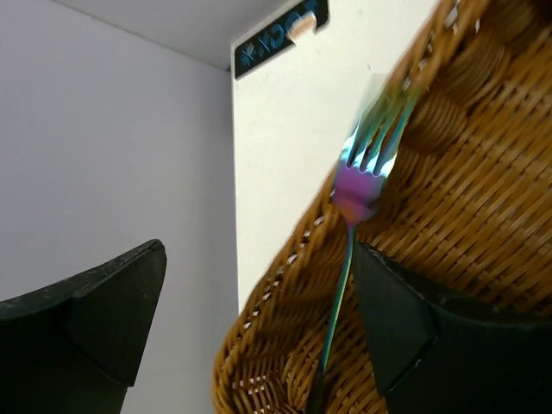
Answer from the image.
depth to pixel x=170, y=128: 31.6 centimeters.
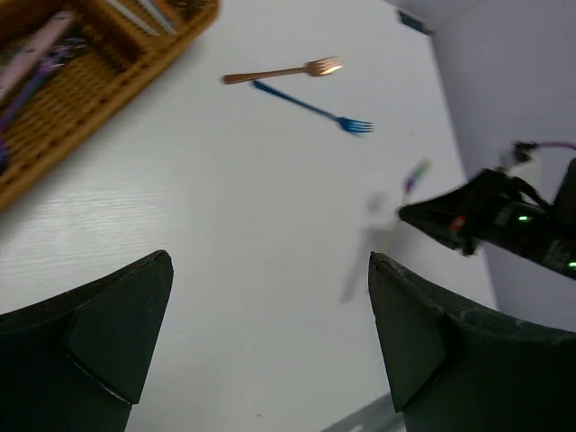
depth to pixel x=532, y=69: 70.6 centimeters.
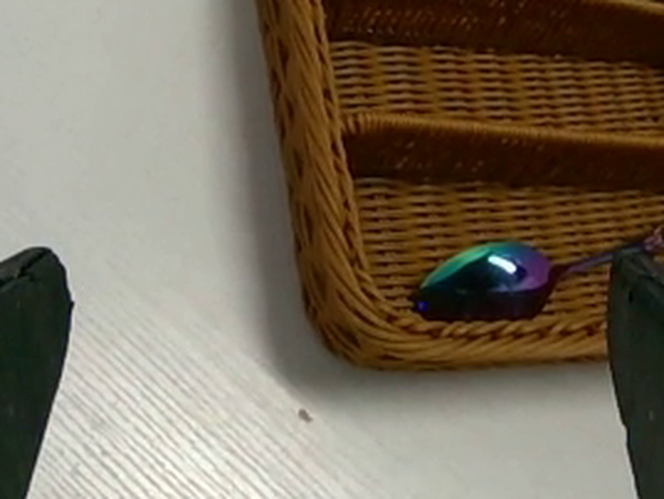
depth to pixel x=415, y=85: 50.8 centimeters.
